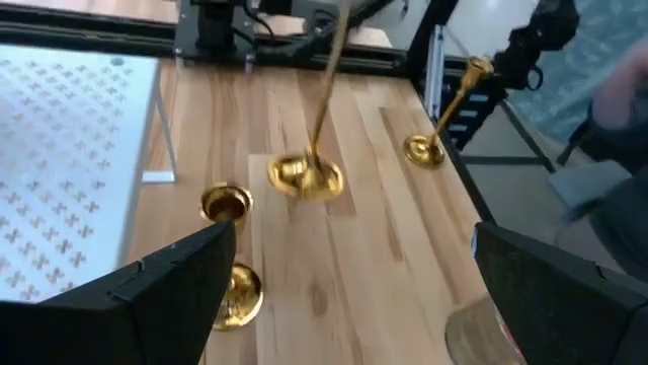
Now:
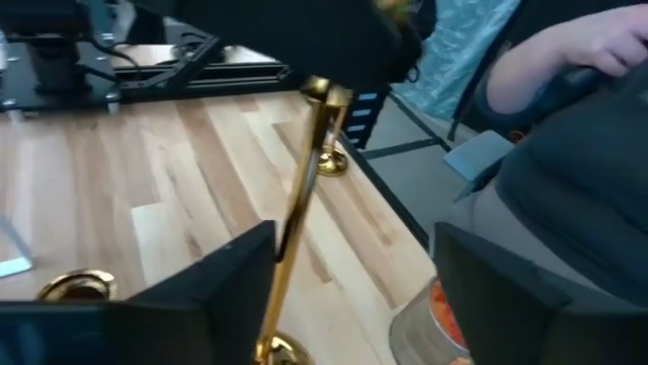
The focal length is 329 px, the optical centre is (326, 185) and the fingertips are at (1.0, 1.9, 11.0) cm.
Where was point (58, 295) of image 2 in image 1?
[215, 198]
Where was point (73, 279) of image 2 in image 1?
[227, 188]
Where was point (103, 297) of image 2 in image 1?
[242, 209]
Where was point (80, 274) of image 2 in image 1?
[232, 186]
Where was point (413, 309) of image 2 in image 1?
[476, 310]
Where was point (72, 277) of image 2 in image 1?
[227, 187]
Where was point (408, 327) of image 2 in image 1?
[467, 323]
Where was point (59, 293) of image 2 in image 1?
[216, 196]
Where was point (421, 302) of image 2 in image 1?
[487, 306]
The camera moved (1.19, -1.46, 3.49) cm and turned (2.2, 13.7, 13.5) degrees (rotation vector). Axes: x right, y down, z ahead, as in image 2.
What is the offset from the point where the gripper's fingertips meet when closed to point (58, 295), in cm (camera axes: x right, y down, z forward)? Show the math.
In image 1: (215, 198)
Lens distortion: small
With the camera's turn undone = (215, 198) rotated by (-2.2, -13.7, -13.5) degrees = (127, 252)
Disparity in x = 127 − 58 = 69 px
Pixels from centre = 127 − 326 = -199 px
Depth = (focal length × move right − pixels from centre × move ahead) / disparity = (329 × 1.19 − (-199) × 3.49) / 69 = (391.51 − (-694.51)) / 69 = 1086.02 / 69 = 15.7 cm
Right of the camera ≈ -13.0 cm
Down from the camera ≈ 5.3 cm
From the fingertips = (right, down, depth) − fingertips = (-13.0, 5.3, 15.7) − (1.0, 1.9, 11.0) = (-14.0, 3.4, 4.7) cm
Is that point where the fingertips would close? no
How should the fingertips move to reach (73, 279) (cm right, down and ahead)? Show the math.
In image 1: (227, 188)
Lens distortion: small
With the camera's turn undone = (227, 188) rotated by (-2.2, -13.7, -13.5) degrees = (139, 237)
Disparity in x = 139 − 73 = 66 px
Pixels from centre = 139 − 326 = -187 px
Depth = (focal length × move right − pixels from centre × move ahead) / disparity = (329 × 1.19 − (-187) × 3.49) / 66 = (391.51 − (-652.63)) / 66 = 1044.14 / 66 = 15.8 cm
Right of the camera ≈ -12.3 cm
Down from the camera ≈ 4.5 cm
From the fingertips = (right, down, depth) − fingertips = (-12.3, 4.5, 15.8) − (1.0, 1.9, 11.0) = (-13.3, 2.6, 4.8) cm
Is that point where the fingertips would close? no
